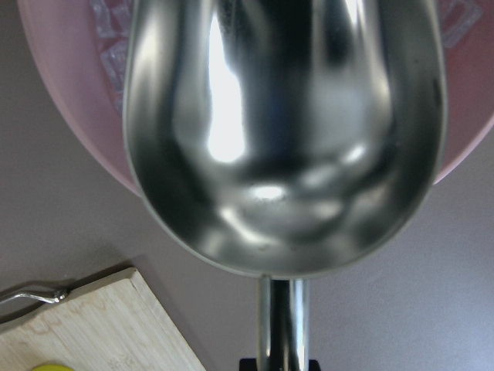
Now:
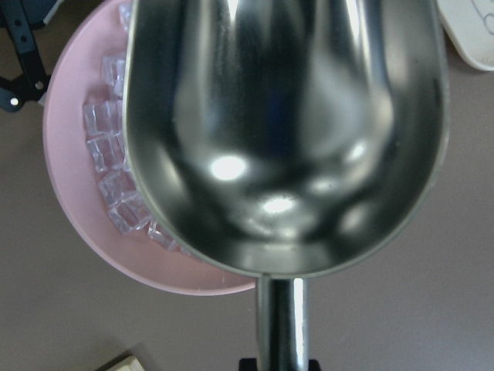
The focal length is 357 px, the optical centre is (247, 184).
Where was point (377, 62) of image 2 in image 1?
moved
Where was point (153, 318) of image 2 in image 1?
[159, 230]
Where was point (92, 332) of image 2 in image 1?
[87, 237]
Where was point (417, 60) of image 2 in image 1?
moved
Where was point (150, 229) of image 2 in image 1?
hidden
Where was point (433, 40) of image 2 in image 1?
moved
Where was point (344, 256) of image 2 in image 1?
on the gripper
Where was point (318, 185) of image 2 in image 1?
moved
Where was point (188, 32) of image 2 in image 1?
moved
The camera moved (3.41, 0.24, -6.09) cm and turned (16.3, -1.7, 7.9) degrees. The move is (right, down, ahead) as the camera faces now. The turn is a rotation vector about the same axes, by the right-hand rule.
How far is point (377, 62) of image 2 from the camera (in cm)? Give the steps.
Match in image 1: it moved, so can't triangulate
Depth ≈ 11.7 cm
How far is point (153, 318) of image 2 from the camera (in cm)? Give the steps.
Match in image 1: (159, 230)
Lens distortion: small
Without the rotation = (159, 230) rotated by (-16.3, 1.7, -7.9) degrees = (178, 352)
Parallax in y = 352 - 318 = 34 px
Pixels from centre = 352 - 184 = 168 px
Depth = (focal length * move down - pixels from centre * move ahead) / parallax = (357 * 0.24 - 168 * (-6.09)) / 34 = (85.68 - (-1023.12)) / 34 = 1108.8 / 34 = 32.6 cm
